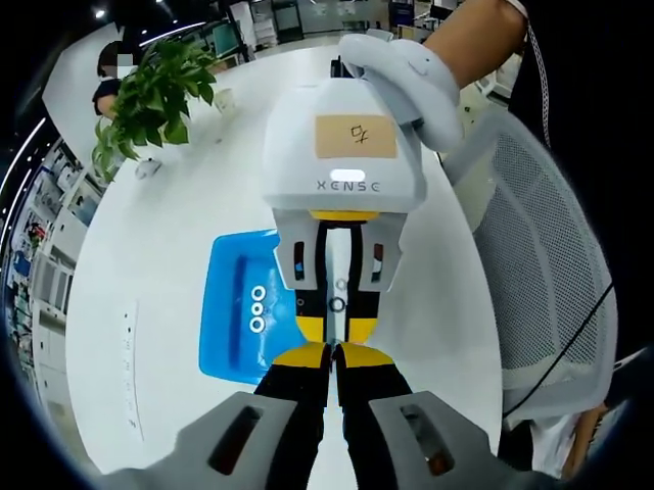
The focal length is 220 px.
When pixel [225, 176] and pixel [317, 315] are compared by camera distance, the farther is pixel [225, 176].
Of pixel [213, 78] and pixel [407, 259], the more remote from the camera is pixel [213, 78].
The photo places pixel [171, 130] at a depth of 33 cm.
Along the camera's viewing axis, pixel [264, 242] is 25 cm out.
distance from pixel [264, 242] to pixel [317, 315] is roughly 14 cm
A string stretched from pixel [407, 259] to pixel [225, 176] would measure 37 cm.
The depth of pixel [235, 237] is 24 cm.
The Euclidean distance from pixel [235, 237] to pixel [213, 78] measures 51 cm.
